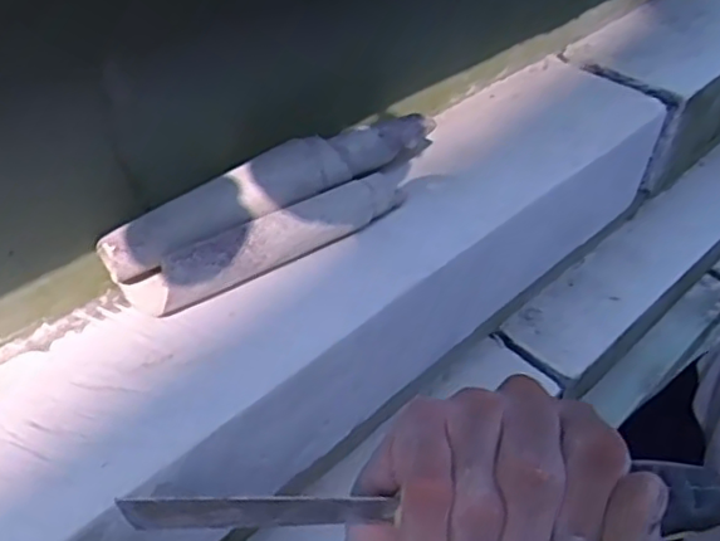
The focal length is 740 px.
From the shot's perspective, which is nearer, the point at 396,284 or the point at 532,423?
the point at 532,423

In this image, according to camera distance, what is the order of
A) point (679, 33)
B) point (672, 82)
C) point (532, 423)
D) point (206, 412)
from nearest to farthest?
1. point (532, 423)
2. point (206, 412)
3. point (672, 82)
4. point (679, 33)

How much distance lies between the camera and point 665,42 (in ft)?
1.667

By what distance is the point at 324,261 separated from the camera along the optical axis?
0.340m

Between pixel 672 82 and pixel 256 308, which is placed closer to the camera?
pixel 256 308

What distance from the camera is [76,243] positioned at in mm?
290

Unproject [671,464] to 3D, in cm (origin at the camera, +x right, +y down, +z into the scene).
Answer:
(10.3, 6.4, 24.5)

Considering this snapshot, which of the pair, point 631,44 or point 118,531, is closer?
point 118,531

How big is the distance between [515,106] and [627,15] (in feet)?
0.495

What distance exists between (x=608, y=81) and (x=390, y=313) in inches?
9.90

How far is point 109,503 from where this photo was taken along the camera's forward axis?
24.5 centimetres

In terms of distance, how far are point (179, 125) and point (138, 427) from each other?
0.390 feet

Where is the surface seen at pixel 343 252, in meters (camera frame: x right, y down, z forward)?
(-0.008, -0.008, 0.344)

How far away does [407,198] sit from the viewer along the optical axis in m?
0.375

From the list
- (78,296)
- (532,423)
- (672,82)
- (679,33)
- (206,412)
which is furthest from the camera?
(679,33)

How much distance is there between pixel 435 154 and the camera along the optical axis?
0.399 meters

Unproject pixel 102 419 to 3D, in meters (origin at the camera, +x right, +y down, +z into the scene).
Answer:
(-0.094, 0.054, 0.269)

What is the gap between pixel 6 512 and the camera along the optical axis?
0.241 metres

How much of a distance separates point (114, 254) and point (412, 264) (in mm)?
129

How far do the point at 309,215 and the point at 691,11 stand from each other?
0.384 metres

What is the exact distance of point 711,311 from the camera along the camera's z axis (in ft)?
3.538

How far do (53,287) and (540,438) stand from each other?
19.3 cm

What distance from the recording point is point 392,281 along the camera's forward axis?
32.9 cm
